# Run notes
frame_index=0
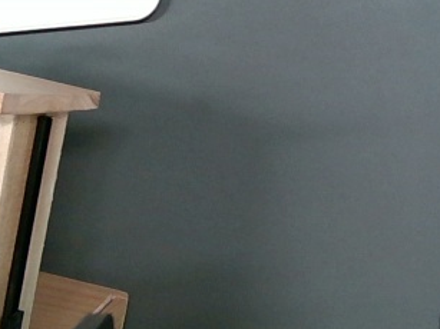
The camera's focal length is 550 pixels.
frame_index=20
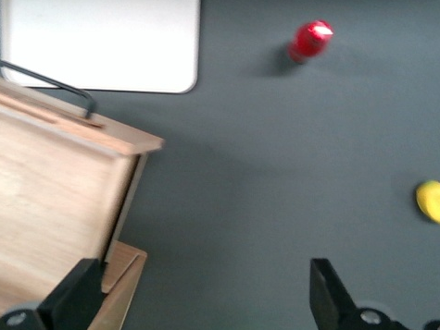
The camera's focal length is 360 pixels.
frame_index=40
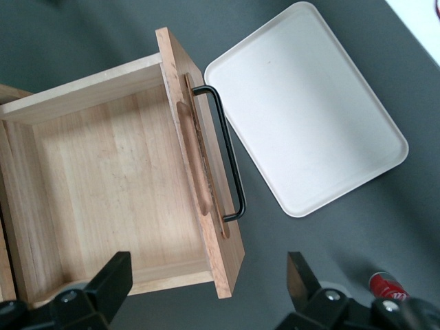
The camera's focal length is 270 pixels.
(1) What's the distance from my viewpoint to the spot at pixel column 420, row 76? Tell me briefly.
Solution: 0.507m.
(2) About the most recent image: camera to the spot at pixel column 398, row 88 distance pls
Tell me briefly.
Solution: I'd estimate 0.515m.
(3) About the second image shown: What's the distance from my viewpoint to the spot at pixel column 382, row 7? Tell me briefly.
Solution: 0.636m or so.
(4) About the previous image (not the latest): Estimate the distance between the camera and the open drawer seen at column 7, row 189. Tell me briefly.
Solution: I'd say 0.514m.
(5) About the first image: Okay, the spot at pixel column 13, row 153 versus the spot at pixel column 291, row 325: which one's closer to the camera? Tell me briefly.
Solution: The spot at pixel column 13, row 153, I think.
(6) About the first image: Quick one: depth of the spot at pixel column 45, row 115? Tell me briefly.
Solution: About 0.444m from the camera.
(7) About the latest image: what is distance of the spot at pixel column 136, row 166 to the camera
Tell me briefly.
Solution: That's 0.403m.
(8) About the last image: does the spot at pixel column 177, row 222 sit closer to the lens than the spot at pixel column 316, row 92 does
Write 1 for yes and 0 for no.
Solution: 1
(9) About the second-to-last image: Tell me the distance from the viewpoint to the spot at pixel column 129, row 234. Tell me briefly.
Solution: Its depth is about 0.737m.
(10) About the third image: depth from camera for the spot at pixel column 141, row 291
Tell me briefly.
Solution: About 0.339m.
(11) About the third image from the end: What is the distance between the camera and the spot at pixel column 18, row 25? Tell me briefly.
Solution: I'd estimate 0.674m.
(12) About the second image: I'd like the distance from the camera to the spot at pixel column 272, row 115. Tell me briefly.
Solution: Approximately 0.681m.
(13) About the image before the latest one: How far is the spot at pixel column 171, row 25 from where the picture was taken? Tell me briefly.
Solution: Roughly 0.663m from the viewpoint.
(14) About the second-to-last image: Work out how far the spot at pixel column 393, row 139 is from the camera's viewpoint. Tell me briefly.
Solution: The spot at pixel column 393, row 139 sits about 0.675m away.
